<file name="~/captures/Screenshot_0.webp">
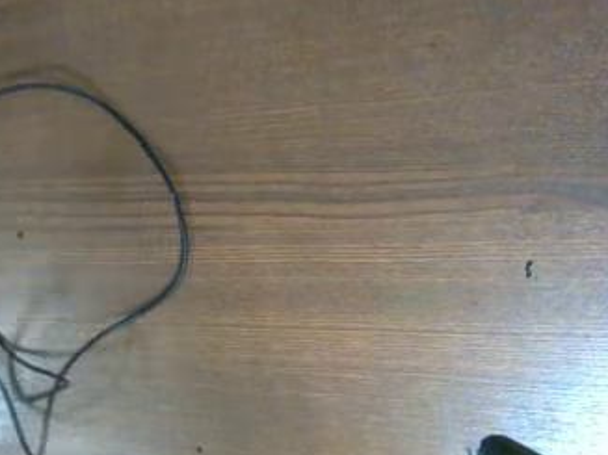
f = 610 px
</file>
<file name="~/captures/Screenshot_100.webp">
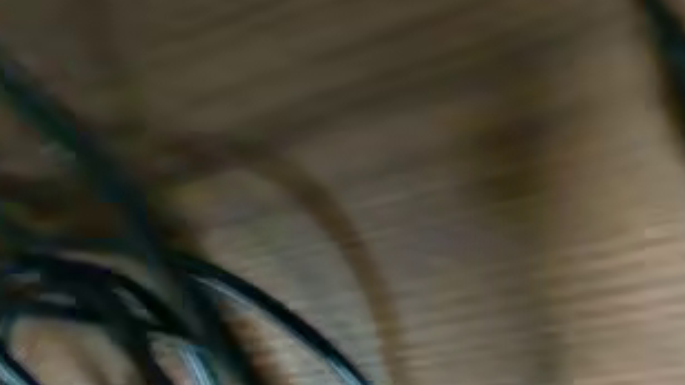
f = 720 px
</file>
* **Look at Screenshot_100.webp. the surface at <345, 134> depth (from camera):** 11.6 centimeters.
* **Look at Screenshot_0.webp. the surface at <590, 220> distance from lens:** 36.9 centimeters.
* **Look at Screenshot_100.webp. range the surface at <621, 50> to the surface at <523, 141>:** 1.8 centimeters.
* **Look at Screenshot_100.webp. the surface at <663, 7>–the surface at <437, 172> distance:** 4.0 centimeters.
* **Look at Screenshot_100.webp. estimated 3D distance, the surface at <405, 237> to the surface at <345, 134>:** 1.9 centimeters.
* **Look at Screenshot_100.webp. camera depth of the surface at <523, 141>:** 10.4 centimeters.
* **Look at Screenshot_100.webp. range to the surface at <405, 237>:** 11.6 centimeters.
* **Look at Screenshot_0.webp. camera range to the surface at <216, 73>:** 38.5 centimeters.
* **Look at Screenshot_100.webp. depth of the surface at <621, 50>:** 9.6 centimeters.
